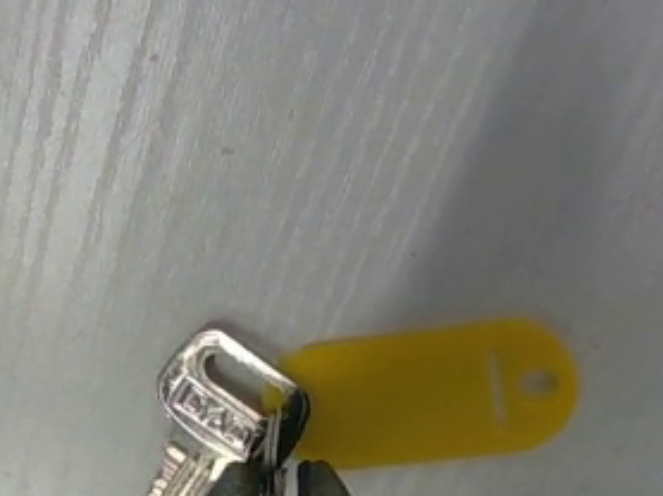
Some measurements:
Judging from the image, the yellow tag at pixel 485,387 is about four centimetres long.
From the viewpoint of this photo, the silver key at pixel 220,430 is fifteen centimetres away.
